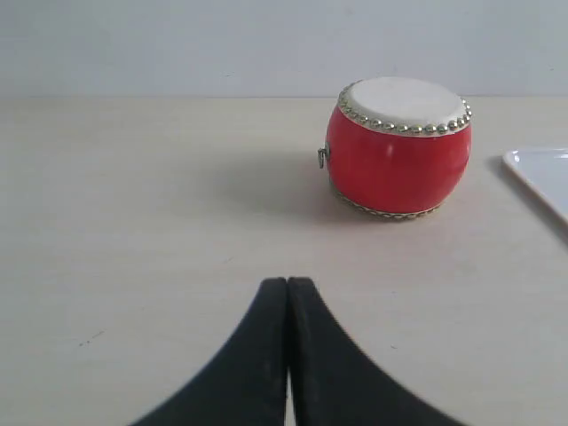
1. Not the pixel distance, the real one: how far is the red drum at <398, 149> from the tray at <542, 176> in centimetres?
Around 23.0 cm.
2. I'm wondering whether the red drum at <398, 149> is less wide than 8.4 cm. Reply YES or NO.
NO.
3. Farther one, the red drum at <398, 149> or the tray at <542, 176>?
The tray.
